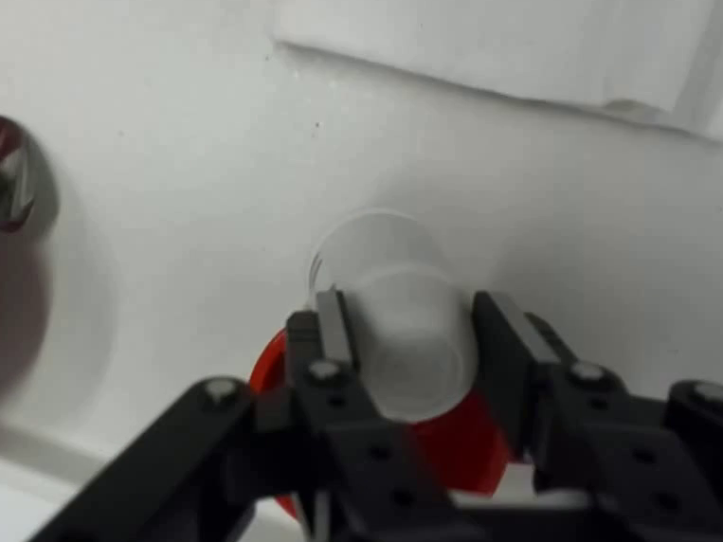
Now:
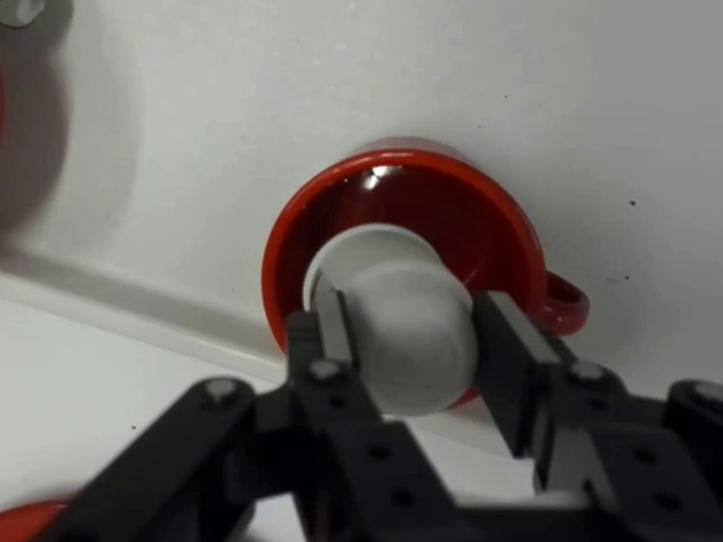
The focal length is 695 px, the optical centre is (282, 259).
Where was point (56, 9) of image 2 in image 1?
[43, 208]
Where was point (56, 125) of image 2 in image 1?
[37, 309]
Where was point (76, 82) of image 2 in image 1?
[58, 273]
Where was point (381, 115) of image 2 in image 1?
hidden
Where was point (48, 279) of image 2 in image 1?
[21, 454]
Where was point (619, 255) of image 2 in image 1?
hidden
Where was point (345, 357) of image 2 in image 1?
on the gripper
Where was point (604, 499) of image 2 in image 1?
on the gripper
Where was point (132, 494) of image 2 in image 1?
on the gripper
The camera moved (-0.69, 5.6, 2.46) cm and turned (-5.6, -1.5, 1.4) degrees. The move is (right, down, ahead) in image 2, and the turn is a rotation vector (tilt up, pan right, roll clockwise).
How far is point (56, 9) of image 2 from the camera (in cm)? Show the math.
In image 1: (43, 208)
Lens distortion: small
Without the rotation = (43, 208) rotated by (5.6, 1.5, -1.4) degrees = (59, 145)
Parallax in y = 145 - 9 = 136 px
Pixels from centre = 145 - 259 = -114 px
Depth = (focal length × move down - pixels from centre × move ahead) / parallax = (695 × 5.6 - (-114) × 2.46) / 136 = (3892 - (-280.44)) / 136 = 4172.44 / 136 = 30.7 cm
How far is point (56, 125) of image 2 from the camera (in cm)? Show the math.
In image 1: (37, 309)
Lens distortion: small
Without the rotation = (37, 309) rotated by (5.6, 1.5, -1.4) degrees = (58, 247)
Parallax in y = 247 - 125 = 122 px
Pixels from centre = 247 - 259 = -12 px
Depth = (focal length × move down - pixels from centre × move ahead) / parallax = (695 × 5.6 - (-12) × 2.46) / 122 = (3892 - (-29.52)) / 122 = 3921.52 / 122 = 32.1 cm
